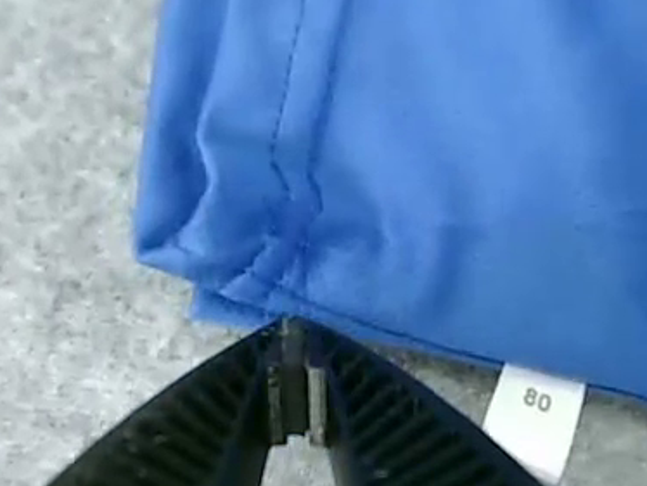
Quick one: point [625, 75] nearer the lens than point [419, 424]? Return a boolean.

False

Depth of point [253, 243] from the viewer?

0.131 m.

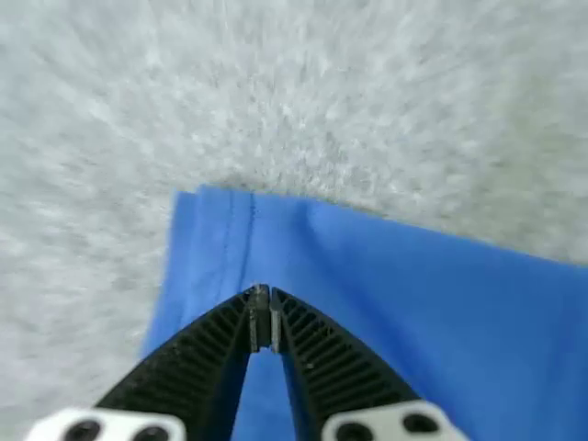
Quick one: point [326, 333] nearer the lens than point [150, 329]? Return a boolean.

True

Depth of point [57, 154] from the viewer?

0.158 m.

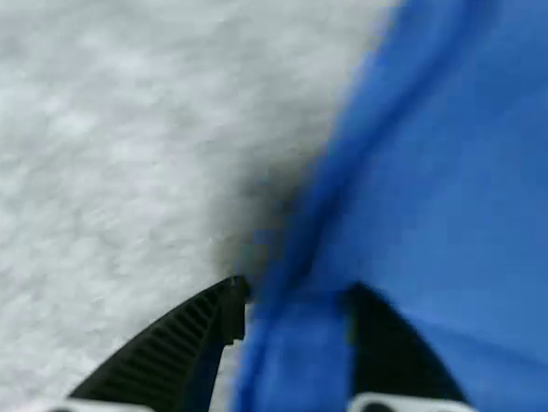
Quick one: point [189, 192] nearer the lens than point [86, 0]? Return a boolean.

False

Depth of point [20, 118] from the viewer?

0.070 m.

